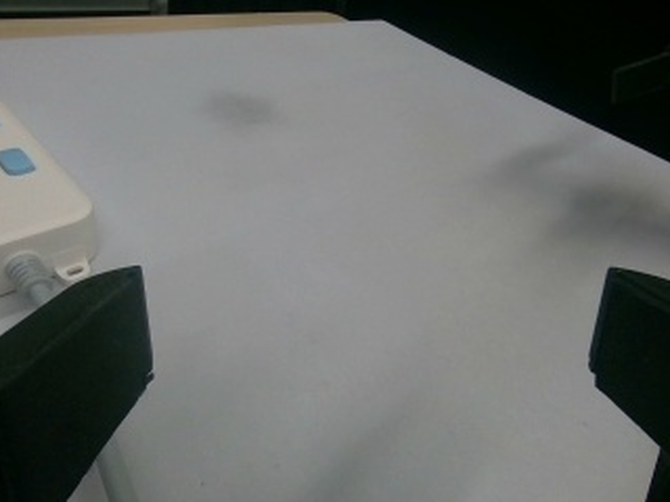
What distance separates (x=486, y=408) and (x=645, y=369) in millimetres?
146

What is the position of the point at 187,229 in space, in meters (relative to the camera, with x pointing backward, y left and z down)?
(-0.250, 0.082, -0.012)

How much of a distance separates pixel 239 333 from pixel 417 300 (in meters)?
0.101

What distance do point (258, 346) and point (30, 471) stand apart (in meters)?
0.150

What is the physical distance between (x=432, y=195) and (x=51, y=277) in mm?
249

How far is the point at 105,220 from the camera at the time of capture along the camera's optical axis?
0.783 feet

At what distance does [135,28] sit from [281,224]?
35.9 cm

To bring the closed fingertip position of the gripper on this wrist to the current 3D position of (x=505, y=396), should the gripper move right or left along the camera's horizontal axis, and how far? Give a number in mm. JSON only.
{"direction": "right", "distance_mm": 73}

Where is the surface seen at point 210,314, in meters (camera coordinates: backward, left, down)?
(-0.212, 0.058, 0.030)

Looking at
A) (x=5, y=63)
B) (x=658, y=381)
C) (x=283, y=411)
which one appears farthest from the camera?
(x=5, y=63)

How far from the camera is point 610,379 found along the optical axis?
8.3 centimetres

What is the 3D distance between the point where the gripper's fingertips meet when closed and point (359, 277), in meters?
0.141

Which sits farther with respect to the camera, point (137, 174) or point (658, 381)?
point (137, 174)

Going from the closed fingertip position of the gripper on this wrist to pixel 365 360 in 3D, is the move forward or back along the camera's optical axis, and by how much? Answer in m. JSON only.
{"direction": "forward", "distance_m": 0.100}

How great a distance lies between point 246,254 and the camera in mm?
247

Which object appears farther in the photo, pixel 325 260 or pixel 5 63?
pixel 5 63

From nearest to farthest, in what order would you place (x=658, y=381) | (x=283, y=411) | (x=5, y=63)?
(x=658, y=381) < (x=283, y=411) < (x=5, y=63)

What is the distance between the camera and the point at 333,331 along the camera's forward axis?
222 mm

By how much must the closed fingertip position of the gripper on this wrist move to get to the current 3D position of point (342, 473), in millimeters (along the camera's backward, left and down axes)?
(-58, 5, 77)

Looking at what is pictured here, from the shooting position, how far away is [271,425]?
0.179 metres

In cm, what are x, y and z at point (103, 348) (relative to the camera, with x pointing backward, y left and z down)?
(-7.1, 3.7, 1.5)

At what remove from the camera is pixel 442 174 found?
36.6 centimetres

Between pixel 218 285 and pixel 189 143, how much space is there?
0.434 ft

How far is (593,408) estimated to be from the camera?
22.5 cm

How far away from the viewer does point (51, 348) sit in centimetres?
6.0

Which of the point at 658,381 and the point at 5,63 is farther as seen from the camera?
the point at 5,63

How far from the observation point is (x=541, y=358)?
242 mm
